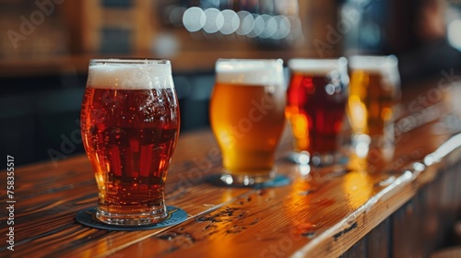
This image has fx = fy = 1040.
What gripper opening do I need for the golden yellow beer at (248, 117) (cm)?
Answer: 7.9 centimeters
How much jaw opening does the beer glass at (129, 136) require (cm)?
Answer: 8.2 centimeters
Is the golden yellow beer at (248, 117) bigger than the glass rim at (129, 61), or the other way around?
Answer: the golden yellow beer
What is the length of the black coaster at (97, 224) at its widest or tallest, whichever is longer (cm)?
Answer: 9.6 centimeters
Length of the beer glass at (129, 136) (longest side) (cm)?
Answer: 14.2 centimeters
